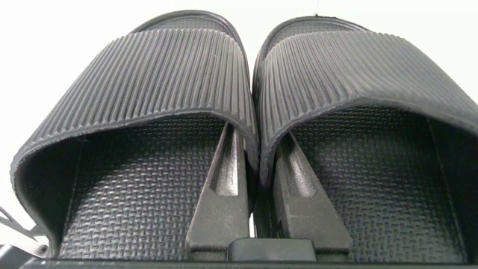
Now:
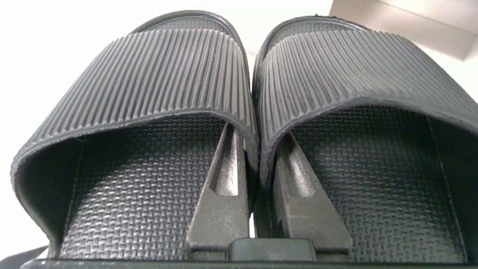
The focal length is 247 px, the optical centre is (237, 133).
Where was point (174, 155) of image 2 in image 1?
moved
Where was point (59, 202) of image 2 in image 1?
on the gripper
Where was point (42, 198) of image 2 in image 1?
on the gripper
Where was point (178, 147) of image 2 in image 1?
moved
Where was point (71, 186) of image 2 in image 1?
on the gripper
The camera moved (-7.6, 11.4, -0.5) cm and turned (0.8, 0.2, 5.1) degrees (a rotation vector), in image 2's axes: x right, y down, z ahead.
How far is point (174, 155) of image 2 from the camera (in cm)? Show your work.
Match in image 1: it moved, so can't triangulate
Depth ≈ 11.0 cm
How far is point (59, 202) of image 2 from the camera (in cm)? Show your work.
Match in image 1: it moves with the camera, so can't triangulate
Depth ≈ 9.8 cm
